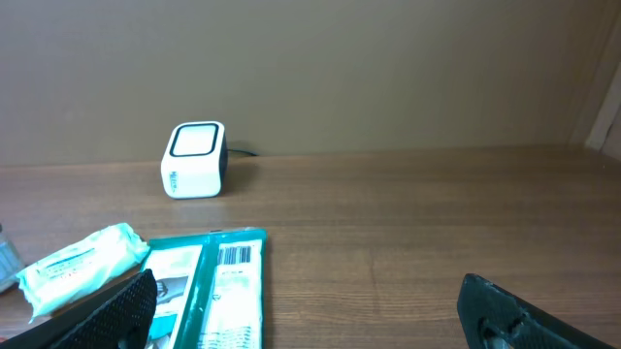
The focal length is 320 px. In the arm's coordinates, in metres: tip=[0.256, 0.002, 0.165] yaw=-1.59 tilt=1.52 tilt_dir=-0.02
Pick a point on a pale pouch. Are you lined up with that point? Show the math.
Pale pouch: pixel (70, 274)
Going straight down, the gripper lands: below the picture
Offset right in the picture ~ -0.248 m
Offset up in the picture ~ 0.166 m
Picture right, in the arm's axes = (cos(yaw), sin(yaw)) = (cos(-1.59), sin(-1.59)) = (-0.019, -1.000)
Picture up, in the arm's axes = (-sin(yaw), cos(yaw)) = (1.000, -0.019)
Move = offset right * picture right + offset up * picture up = -0.248 * (-0.019, -1.000) + 0.166 * (1.000, -0.019) = (0.171, 0.245) m
Target = tip + move = (0.256, 0.002) + (0.171, 0.245) = (0.427, 0.247) m
Distance to move = sqrt(0.171**2 + 0.245**2) = 0.299 m
Lined up (within 0.02 m)? 0.299 >= 0.02, so no
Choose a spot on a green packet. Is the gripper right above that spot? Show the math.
Green packet: pixel (206, 266)
Going straight down, the gripper lands: below the picture
Offset right in the picture ~ -0.114 m
Offset up in the picture ~ 0.182 m
Picture right, in the arm's axes = (cos(yaw), sin(yaw)) = (cos(-1.59), sin(-1.59)) = (-0.019, -1.000)
Picture up, in the arm's axes = (-sin(yaw), cos(yaw)) = (1.000, -0.019)
Move = offset right * picture right + offset up * picture up = -0.114 * (-0.019, -1.000) + 0.182 * (1.000, -0.019) = (0.184, 0.111) m
Target = tip + move = (0.256, 0.002) + (0.184, 0.111) = (0.440, 0.113) m
Distance to move = sqrt(0.184**2 + 0.111**2) = 0.215 m
Lined up (within 0.02 m)? 0.215 >= 0.02, so no
